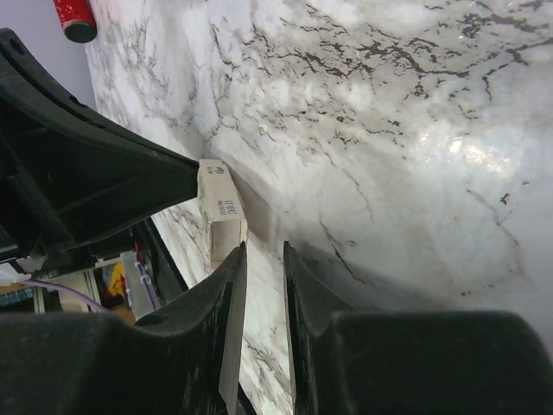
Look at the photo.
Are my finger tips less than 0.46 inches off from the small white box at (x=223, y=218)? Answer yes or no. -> No
